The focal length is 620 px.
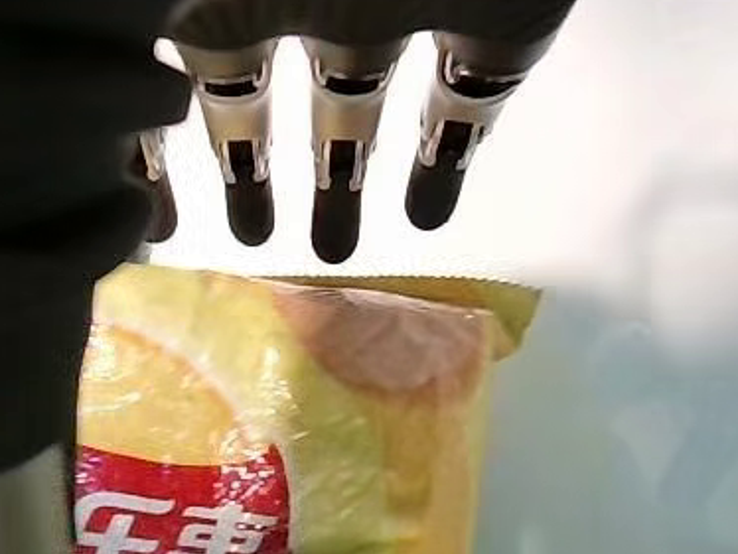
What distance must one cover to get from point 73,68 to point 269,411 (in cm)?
13.0

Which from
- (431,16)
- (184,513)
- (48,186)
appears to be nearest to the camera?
(48,186)

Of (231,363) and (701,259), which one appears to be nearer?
(231,363)

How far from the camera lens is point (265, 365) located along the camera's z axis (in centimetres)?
17.3

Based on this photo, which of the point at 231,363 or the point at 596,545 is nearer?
the point at 231,363

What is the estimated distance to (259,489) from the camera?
6.25 inches

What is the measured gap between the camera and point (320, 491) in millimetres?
163

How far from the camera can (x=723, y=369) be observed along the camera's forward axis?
0.910 feet

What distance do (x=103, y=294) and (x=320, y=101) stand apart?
8.2 cm

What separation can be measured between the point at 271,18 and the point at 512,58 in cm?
4.4

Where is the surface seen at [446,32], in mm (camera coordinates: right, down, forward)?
(10, -35, 102)

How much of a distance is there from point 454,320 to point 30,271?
15.1 cm

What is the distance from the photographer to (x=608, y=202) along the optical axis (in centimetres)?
30.4

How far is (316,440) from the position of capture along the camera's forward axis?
168 millimetres

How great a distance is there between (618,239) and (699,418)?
3.18 inches

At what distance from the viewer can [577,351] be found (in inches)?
11.73

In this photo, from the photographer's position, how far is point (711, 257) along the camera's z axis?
28.6cm

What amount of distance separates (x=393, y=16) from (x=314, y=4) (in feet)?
0.036

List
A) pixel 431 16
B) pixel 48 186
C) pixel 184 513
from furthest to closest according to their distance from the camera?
pixel 184 513, pixel 431 16, pixel 48 186

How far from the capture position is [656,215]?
11.65 inches

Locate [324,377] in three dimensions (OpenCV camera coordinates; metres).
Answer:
(-0.012, 0.028, 0.175)

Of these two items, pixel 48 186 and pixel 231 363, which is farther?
pixel 231 363

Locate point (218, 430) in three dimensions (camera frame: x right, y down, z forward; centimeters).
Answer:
(-4.1, 4.2, 16.4)
